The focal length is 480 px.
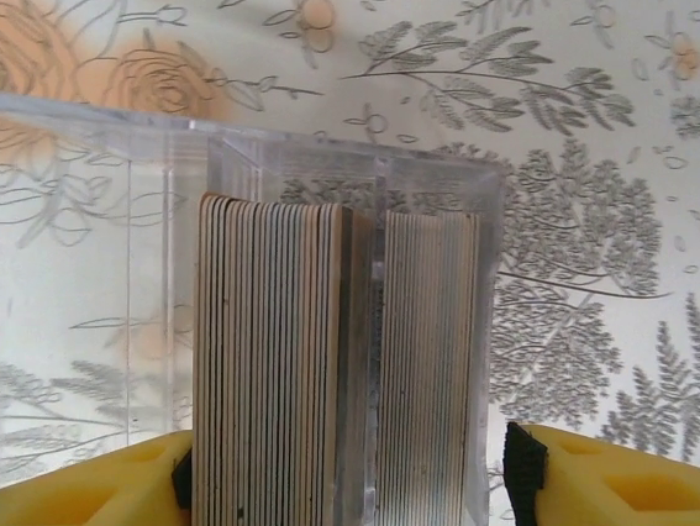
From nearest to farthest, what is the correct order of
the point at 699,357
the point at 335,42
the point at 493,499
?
the point at 335,42 < the point at 493,499 < the point at 699,357

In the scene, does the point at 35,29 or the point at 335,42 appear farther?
the point at 335,42

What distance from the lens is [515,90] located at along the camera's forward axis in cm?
16.4

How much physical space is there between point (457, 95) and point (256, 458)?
130mm

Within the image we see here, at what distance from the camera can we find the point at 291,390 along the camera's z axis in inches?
2.89

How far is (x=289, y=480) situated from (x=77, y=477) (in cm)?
3.1

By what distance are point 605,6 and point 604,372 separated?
0.444ft

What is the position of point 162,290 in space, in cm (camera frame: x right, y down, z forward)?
(-5.3, 0.8, 13.6)

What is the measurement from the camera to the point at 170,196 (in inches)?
5.32

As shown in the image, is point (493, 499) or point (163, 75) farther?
point (493, 499)

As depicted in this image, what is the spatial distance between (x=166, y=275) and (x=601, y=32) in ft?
0.56

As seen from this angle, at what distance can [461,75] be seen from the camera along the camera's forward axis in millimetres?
158

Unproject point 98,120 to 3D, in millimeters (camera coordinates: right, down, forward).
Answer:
(-66, -37, 126)

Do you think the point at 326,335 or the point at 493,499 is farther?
the point at 493,499

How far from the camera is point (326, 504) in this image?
0.241 ft

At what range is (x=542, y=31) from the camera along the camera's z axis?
0.545ft

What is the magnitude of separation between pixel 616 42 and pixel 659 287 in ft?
0.31

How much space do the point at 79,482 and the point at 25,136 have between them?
95 millimetres

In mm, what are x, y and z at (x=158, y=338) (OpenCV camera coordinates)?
(-54, 21, 136)

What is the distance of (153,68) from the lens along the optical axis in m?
0.13

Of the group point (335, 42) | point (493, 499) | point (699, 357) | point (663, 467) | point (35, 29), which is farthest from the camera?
point (699, 357)

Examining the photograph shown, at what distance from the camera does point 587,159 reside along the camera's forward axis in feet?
0.57

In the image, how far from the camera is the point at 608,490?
0.07 m
